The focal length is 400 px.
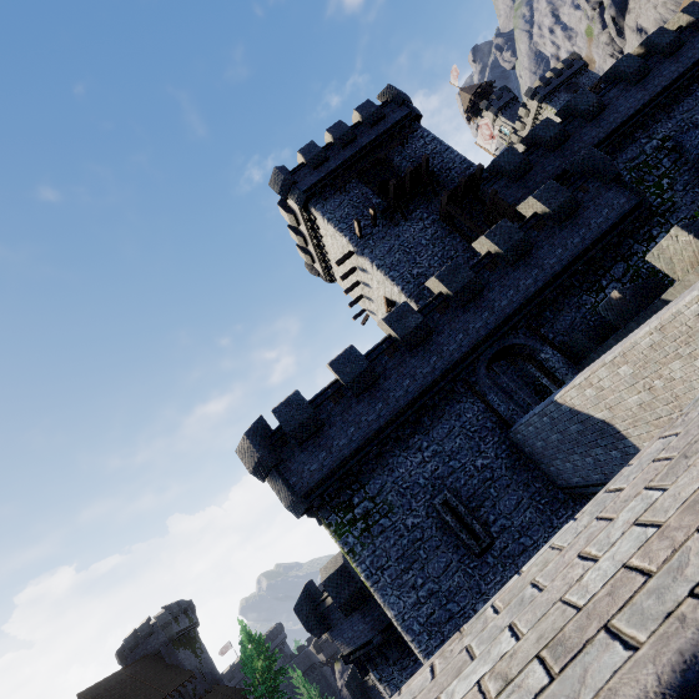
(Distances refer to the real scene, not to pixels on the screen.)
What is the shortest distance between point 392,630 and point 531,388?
23.3 metres

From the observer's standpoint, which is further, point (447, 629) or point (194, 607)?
point (194, 607)

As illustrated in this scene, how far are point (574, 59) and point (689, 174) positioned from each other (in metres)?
58.7

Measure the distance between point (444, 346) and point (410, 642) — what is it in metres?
11.1

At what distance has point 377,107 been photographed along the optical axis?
28.0 metres

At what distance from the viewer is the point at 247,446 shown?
16094 mm

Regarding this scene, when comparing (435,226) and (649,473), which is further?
(435,226)

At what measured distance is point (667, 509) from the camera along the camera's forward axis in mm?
986

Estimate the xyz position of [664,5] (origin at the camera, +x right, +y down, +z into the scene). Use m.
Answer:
(53.65, -58.38, 68.38)

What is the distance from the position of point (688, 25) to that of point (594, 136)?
1059 cm

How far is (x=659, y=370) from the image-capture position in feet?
21.2

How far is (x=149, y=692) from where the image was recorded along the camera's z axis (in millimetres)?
43209

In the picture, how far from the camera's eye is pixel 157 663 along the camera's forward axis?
161 feet

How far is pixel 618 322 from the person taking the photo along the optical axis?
12703mm

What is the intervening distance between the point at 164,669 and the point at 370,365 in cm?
5494

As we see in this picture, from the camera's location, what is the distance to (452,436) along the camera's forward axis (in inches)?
624

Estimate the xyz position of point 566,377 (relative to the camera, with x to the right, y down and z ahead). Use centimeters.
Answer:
(897, 116, 1628)

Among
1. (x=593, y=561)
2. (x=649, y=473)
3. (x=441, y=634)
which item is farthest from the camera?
(x=441, y=634)

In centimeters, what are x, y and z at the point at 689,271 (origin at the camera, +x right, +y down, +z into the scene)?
(833, -191, 964)

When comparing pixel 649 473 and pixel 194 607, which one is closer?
pixel 649 473

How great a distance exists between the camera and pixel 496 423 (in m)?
15.8

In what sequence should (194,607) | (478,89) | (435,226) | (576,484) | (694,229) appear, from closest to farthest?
(694,229) → (576,484) → (435,226) → (194,607) → (478,89)

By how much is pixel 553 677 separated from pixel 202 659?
227 ft
